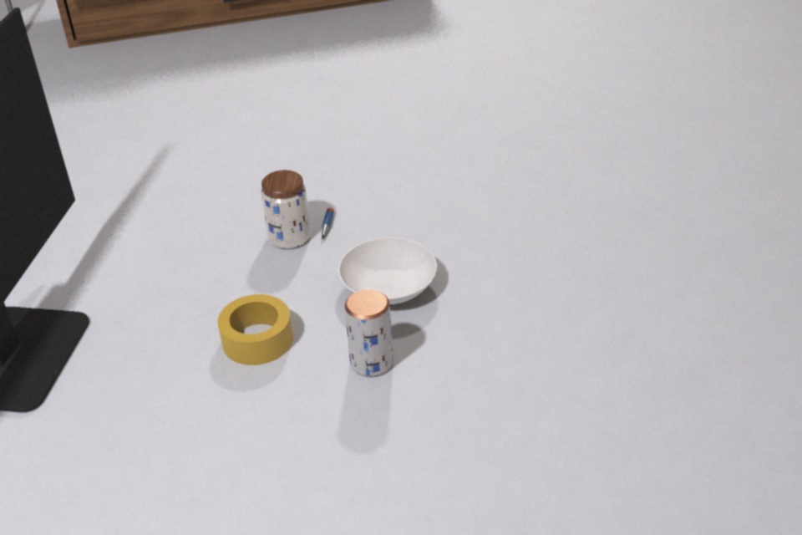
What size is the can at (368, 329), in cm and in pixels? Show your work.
True size ~ 13.2 cm
Endpoints: (366, 289), (371, 375)
Size in pixels = sqrt((371 - 366)**2 + (375 - 289)**2) = 86 px
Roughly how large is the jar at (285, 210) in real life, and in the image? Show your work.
True size ~ 13.5 cm
Endpoints: (280, 171), (291, 248)
Size in pixels = sqrt((291 - 280)**2 + (248 - 171)**2) = 78 px
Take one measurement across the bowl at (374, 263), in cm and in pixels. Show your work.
True size ~ 15.4 cm
Endpoints: (343, 255), (431, 280)
Size in pixels = sqrt((431 - 343)**2 + (280 - 255)**2) = 91 px
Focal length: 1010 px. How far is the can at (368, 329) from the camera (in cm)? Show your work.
Distance from the camera = focal length * true size / size in pixels = 1010 * 13.2 / 86 = 155.0 cm
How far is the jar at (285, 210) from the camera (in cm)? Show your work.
Distance from the camera = focal length * true size / size in pixels = 1010 * 13.5 / 78 = 174.8 cm
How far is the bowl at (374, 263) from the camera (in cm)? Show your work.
Distance from the camera = focal length * true size / size in pixels = 1010 * 15.4 / 91 = 170.9 cm
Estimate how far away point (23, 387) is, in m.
1.524
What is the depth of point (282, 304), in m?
1.592
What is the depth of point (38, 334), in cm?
161.6
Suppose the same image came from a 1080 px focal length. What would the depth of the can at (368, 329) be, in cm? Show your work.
Distance from the camera = focal length * true size / size in pixels = 1080 * 13.2 / 86 = 165.8 cm
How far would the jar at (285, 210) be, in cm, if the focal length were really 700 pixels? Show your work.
Distance from the camera = focal length * true size / size in pixels = 700 * 13.5 / 78 = 121.2 cm
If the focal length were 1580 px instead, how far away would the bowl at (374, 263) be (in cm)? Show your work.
Distance from the camera = focal length * true size / size in pixels = 1580 * 15.4 / 91 = 267.4 cm
